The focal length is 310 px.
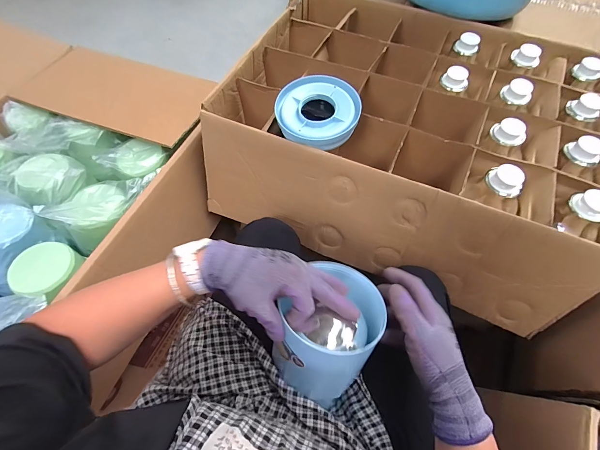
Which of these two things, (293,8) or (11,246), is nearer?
(11,246)

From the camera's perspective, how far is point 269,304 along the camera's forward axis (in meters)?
0.335

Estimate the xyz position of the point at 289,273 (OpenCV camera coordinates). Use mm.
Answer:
(-12, 53, 334)

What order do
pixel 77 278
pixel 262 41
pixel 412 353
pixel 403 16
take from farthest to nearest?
pixel 403 16, pixel 262 41, pixel 77 278, pixel 412 353

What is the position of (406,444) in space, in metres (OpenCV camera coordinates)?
(0.149, 0.307, 0.427)

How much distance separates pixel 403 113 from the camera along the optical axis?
2.091 ft

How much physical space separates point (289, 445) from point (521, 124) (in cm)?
56.9

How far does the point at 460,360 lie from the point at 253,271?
0.795 ft

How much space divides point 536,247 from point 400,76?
0.449m

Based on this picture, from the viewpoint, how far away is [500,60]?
64.0 centimetres

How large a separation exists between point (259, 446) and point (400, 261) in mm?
396

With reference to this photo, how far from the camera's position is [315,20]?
779mm

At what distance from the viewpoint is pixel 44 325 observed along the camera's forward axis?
1.010ft

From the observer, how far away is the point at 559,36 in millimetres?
723

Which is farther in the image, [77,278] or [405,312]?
[77,278]

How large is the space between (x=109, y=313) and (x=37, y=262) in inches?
11.43

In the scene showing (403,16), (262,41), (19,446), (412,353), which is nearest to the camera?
(19,446)

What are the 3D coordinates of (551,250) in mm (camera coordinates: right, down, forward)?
(358, 37, 435)

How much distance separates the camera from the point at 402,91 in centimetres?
60.9

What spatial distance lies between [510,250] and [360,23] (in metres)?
0.624

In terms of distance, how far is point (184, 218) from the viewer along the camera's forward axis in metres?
0.633

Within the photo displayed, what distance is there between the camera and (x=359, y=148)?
1.971ft

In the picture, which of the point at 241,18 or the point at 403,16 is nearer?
the point at 403,16
